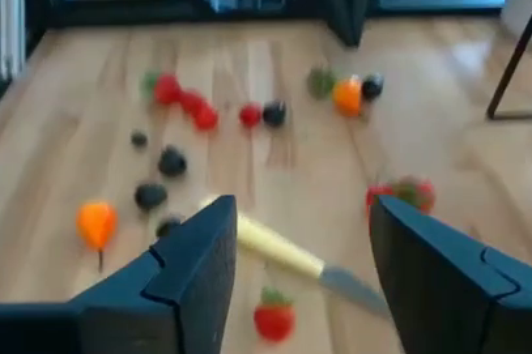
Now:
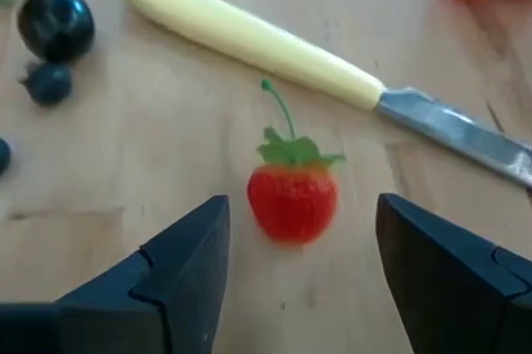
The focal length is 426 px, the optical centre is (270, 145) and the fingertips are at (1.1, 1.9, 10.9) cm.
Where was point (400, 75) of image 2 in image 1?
[335, 260]
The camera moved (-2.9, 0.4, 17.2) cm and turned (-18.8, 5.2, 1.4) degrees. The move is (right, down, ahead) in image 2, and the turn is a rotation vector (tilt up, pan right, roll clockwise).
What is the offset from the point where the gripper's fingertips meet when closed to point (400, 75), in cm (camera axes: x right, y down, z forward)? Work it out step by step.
In image 1: (335, 260)
Lens distortion: small
With the camera's turn undone = (335, 260) rotated by (18.8, -5.2, -1.4) degrees = (295, 116)
Shift in x = 295 - 400 = -105 px
Pixels from centre = 295 - 270 = 25 px
Depth = (focal length * move right - pixels from centre * move ahead) / shift = (426 * (-2.9) - 25 * 17.2) / (-105) = (-1235.4 - 430) / (-105) = -1665.4 / (-105) = 15.9 cm
Right of the camera = (x - centre x) * depth / focal length = (400 - 270) * 15.9 / 426 = 4.9 cm
Down from the camera = (y - centre y) * depth / focal length = (75 - 145) * 15.9 / 426 = -2.6 cm
From the fingertips = (right, down, depth) - fingertips = (4.9, -2.6, 15.9) - (1.1, 1.9, 10.9) = (3.8, -4.5, 5.0) cm
Between the fingers? no
